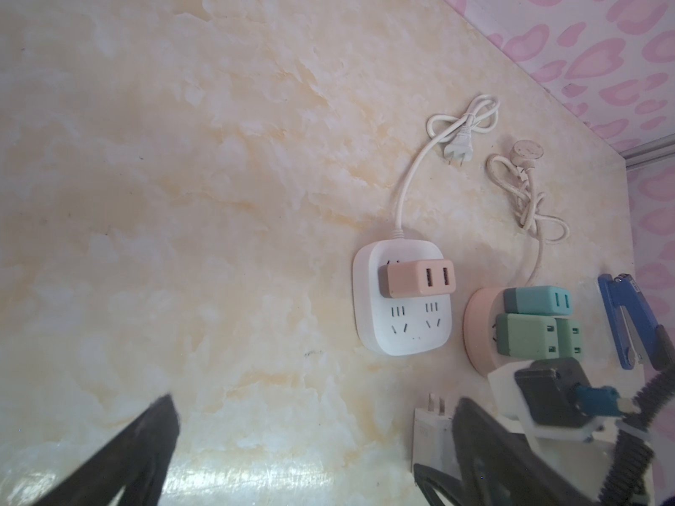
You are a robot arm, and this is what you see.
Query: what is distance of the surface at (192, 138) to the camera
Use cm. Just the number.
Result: 21.7
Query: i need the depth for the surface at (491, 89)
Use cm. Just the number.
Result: 44.9
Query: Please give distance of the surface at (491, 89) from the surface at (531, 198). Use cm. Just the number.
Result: 17.4
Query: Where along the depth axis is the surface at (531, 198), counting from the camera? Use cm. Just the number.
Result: 39.4
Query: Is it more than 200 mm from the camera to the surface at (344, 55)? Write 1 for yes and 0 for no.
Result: 1
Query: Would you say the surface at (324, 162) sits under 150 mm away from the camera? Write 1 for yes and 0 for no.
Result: 0
